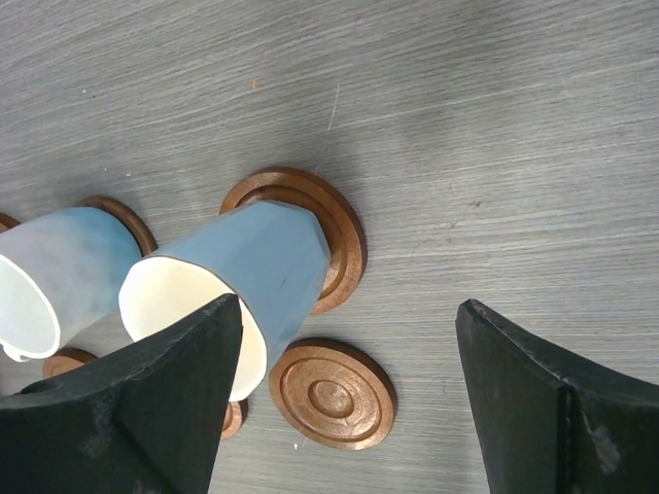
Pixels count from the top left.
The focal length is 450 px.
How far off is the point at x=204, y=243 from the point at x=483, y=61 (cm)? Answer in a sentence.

The point at x=204, y=243 lies at a distance from the point at x=483, y=61 of about 17.0 centimeters.

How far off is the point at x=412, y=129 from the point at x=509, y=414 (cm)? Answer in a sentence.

The point at x=412, y=129 lies at a distance from the point at x=509, y=414 of about 19.3 centimeters.

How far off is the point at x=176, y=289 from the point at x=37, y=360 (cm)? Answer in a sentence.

The point at x=176, y=289 lies at a distance from the point at x=37, y=360 of about 41.5 centimeters.

